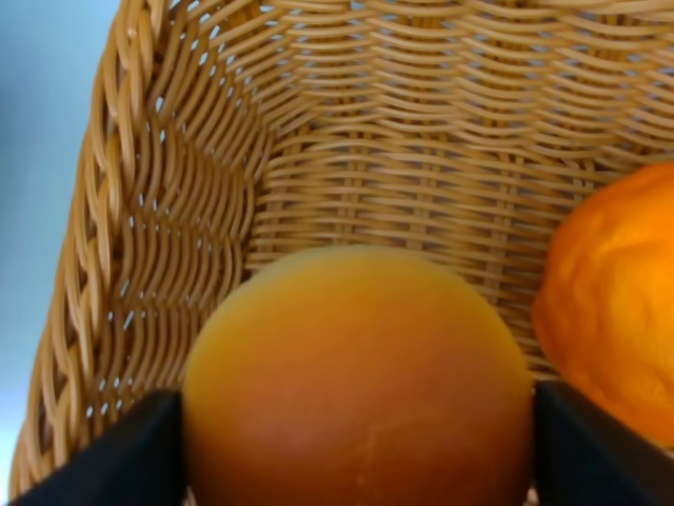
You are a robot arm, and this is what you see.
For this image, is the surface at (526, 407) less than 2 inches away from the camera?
no
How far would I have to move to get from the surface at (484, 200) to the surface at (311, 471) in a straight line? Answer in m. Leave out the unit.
0.178
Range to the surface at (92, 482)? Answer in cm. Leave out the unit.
8.6
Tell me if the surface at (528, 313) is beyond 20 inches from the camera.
no
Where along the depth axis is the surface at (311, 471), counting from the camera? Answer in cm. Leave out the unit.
10.0
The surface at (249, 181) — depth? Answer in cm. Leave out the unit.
25.2
